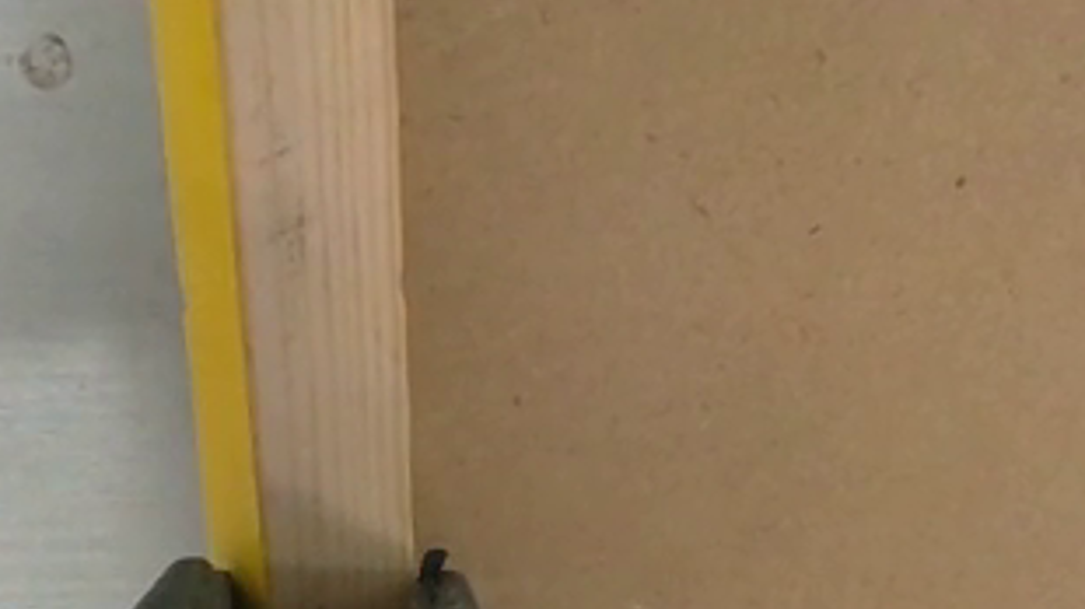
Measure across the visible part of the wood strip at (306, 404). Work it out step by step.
Real size ≈ 1.3 cm
Edges: (252, 409), (402, 397)
Size in the image = √((402 − 252)² + (409 − 397)²) = 150 px
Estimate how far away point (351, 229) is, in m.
0.121
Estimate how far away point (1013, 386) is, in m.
0.184
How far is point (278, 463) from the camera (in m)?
0.125
